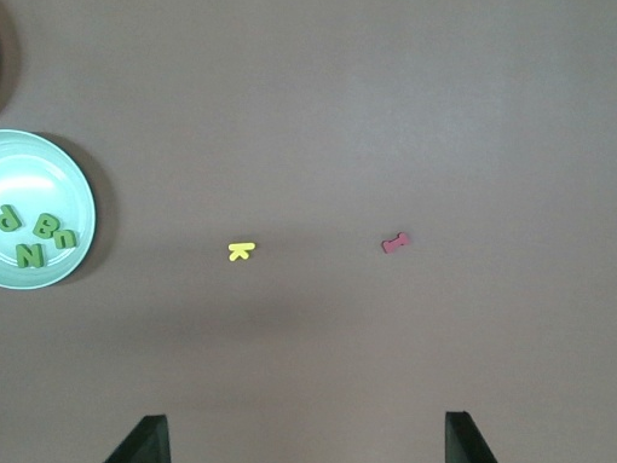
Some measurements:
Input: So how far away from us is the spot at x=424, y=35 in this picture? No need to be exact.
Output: Roughly 22 in.
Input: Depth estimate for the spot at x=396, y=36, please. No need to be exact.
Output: Roughly 23 in.
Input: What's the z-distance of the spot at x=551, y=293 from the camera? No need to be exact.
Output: Roughly 24 in.
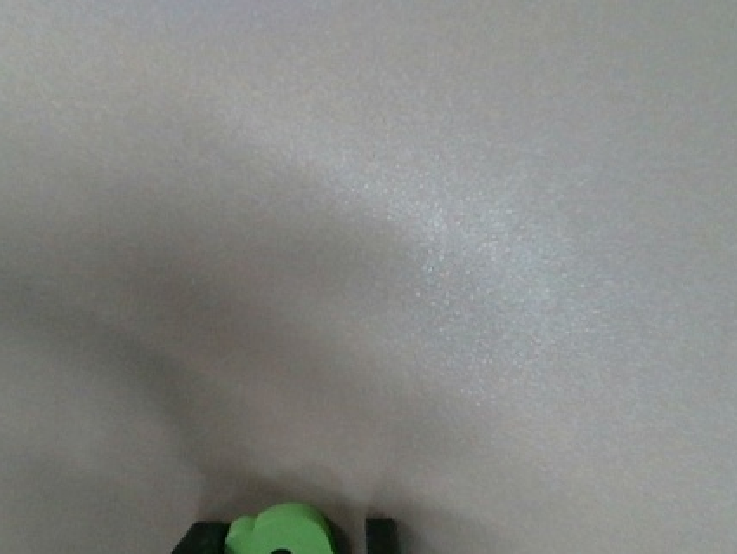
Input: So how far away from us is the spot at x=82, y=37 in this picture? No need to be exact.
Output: Roughly 6 in.
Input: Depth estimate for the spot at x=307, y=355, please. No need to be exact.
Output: Roughly 6 in.
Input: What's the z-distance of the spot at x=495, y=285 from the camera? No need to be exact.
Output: Roughly 6 in.
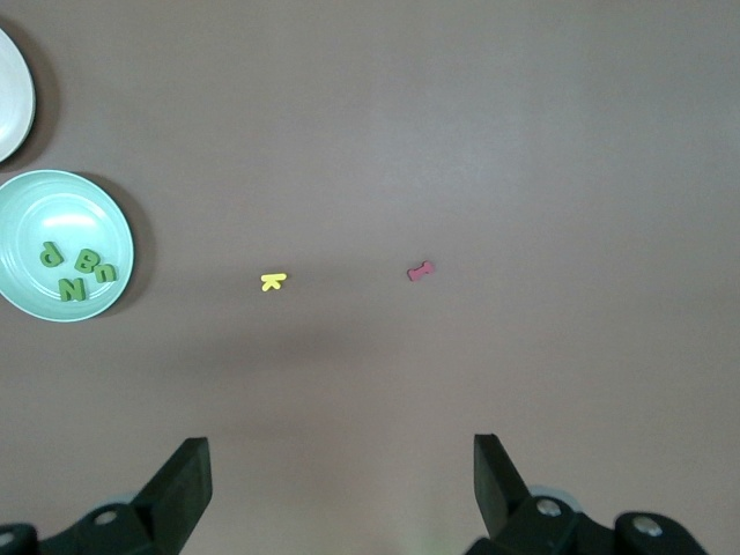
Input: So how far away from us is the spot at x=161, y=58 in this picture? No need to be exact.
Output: Roughly 22 in.
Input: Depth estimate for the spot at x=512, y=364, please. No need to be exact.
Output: Roughly 25 in.
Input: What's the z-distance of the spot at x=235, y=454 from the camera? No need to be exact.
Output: Roughly 26 in.
